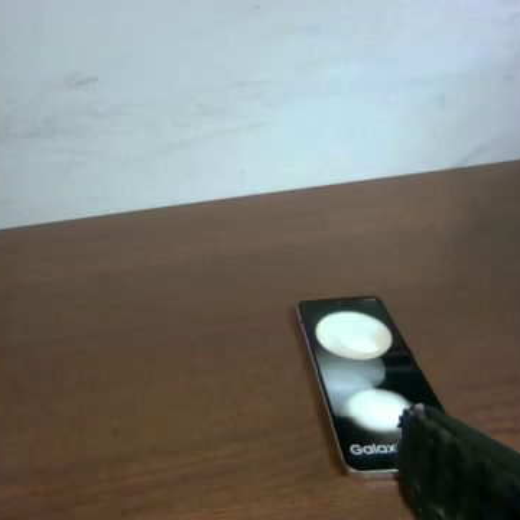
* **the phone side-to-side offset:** 0.12 metres right.
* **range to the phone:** 0.33 metres.
